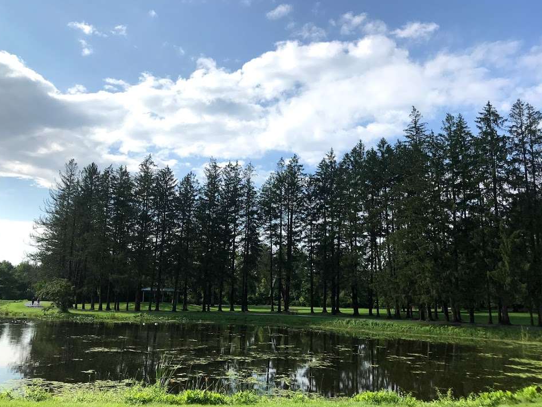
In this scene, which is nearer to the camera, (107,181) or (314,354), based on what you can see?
(314,354)

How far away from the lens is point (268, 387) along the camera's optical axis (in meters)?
12.8

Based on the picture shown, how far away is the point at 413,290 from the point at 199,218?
25087 millimetres

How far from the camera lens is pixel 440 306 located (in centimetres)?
4947

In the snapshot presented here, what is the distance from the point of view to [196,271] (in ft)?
148

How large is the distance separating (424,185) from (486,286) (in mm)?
9488

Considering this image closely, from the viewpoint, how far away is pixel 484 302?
32.8m

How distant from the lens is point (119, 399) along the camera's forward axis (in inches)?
385

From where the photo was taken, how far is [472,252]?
3161 centimetres

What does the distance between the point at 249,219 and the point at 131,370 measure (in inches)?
1373

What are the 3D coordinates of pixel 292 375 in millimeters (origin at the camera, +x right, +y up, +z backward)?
(814, -6682, -14927)

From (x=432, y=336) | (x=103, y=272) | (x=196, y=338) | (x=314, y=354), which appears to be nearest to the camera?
(x=314, y=354)

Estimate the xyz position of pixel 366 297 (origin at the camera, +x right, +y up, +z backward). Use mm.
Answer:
(15226, -14951, -61406)

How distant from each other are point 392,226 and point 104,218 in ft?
109

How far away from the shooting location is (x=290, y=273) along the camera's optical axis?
46.3m

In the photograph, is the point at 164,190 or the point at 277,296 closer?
the point at 164,190

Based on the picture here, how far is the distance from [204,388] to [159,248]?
3537cm

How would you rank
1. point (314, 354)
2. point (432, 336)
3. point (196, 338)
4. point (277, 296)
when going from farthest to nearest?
point (277, 296), point (432, 336), point (196, 338), point (314, 354)

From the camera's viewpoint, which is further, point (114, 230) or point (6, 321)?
point (114, 230)

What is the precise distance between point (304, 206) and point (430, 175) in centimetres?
1720

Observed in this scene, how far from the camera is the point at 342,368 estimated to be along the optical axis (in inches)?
662

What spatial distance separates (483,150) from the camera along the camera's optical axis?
1273 inches

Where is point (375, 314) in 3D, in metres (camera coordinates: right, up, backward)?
(12.20, -13.00, -45.18)
